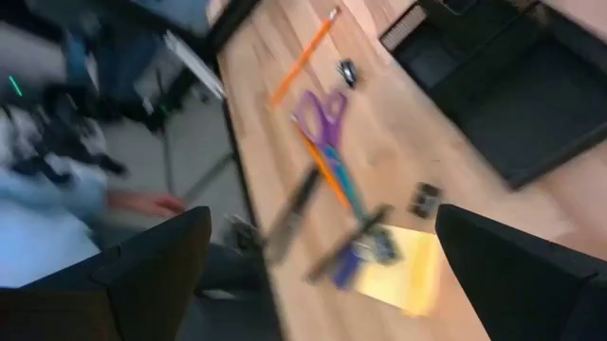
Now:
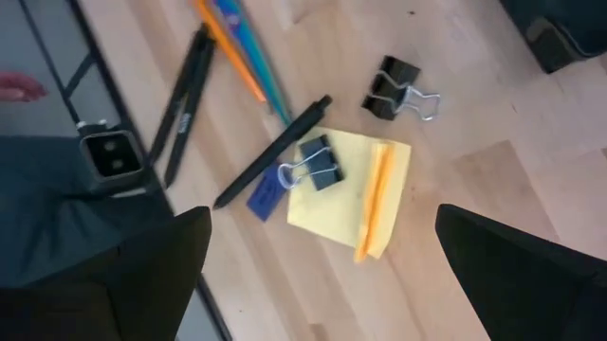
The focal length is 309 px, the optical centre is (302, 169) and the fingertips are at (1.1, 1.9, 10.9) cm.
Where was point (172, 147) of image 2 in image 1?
[282, 237]
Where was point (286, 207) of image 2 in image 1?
[357, 281]
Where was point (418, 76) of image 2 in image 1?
[442, 193]
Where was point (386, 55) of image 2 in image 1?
[424, 183]
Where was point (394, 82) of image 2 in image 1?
[429, 197]
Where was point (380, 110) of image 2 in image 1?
[421, 212]
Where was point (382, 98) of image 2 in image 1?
[422, 205]
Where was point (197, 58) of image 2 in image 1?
[309, 182]
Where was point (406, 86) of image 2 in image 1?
[435, 199]
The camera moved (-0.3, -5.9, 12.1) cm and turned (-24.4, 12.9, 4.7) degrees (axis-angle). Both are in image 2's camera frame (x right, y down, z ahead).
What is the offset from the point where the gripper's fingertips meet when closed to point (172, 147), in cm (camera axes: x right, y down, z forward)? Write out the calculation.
Match in image 1: (282, 237)
Lens distortion: small
Corrected for the turn = (282, 237) rotated by (24.4, -12.9, -4.7) degrees = (209, 108)
Disparity in y = 108 - 147 = -39 px
Pixels from centre = 108 - 169 = -61 px
Depth = (focal length * move down - pixels from centre * move ahead) / disparity = (309 * (-5.9) - (-61) * 12.1) / (-39) = (-1823.1 - (-738.1)) / (-39) = -1085 / (-39) = 27.8 cm
Right of the camera = (x - centre x) * depth / focal length = (172 - 302) * 27.8 / 309 = -11.7 cm
Down from the camera = (y - centre y) * depth / focal length = (147 - 169) * 27.8 / 309 = -2.0 cm
Offset = (right, down, depth) - fingertips = (-11.7, -2.0, 27.8) - (1.1, 1.9, 10.9) = (-12.8, -3.9, 16.9) cm
Would the fingertips close on that exact spot? no
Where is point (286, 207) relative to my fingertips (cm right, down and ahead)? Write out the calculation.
Match in image 1: (357, 281)
Lens distortion: small
Corrected for the turn = (357, 281) rotated by (24.4, -12.9, -4.7) degrees = (288, 142)
Disparity in y = 142 - 207 = -65 px
Pixels from centre = 142 - 169 = -27 px
Depth = (focal length * move down - pixels from centre * move ahead) / disparity = (309 * (-5.9) - (-27) * 12.1) / (-65) = (-1823.1 - (-326.7)) / (-65) = -1496.4 / (-65) = 23.0 cm
Right of the camera = (x - centre x) * depth / focal length = (286 - 302) * 23.0 / 309 = -1.2 cm
Down from the camera = (y - centre y) * depth / focal length = (207 - 169) * 23.0 / 309 = 2.8 cm
Offset = (right, down, depth) - fingertips = (-1.2, 2.8, 23.0) - (1.1, 1.9, 10.9) = (-2.3, 0.9, 12.1) cm
Would the fingertips close on that exact spot? no
